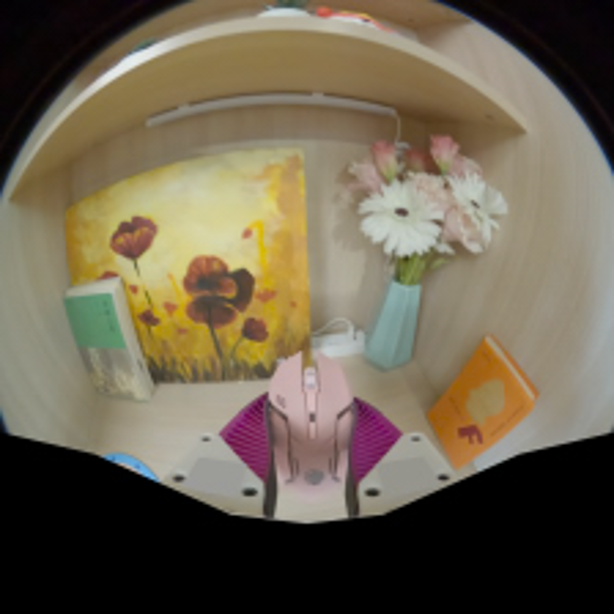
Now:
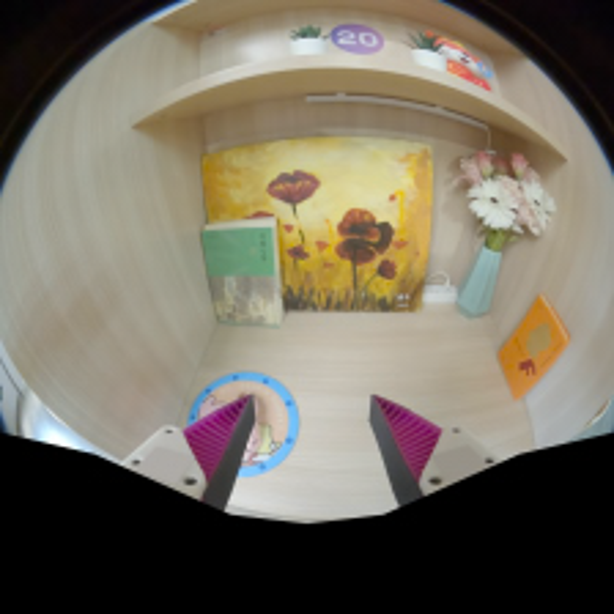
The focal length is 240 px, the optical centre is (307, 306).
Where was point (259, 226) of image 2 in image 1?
[101, 291]
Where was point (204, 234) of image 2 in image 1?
[65, 301]
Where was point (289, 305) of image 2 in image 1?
[156, 377]
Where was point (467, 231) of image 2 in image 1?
[373, 260]
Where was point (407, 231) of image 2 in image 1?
[272, 277]
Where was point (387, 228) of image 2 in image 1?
[246, 277]
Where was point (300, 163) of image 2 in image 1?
[139, 205]
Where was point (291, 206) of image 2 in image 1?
[133, 262]
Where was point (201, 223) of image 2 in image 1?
[64, 288]
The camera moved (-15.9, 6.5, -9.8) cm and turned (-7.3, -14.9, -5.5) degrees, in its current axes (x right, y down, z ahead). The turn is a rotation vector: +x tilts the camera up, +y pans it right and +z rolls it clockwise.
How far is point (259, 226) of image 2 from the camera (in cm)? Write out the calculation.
In image 1: (101, 291)
Lens distortion: too large to triangulate
Depth by eye ≈ 45.3 cm
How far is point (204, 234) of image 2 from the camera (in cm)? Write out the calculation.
In image 1: (65, 301)
Lens distortion: too large to triangulate
Depth by eye ≈ 47.4 cm
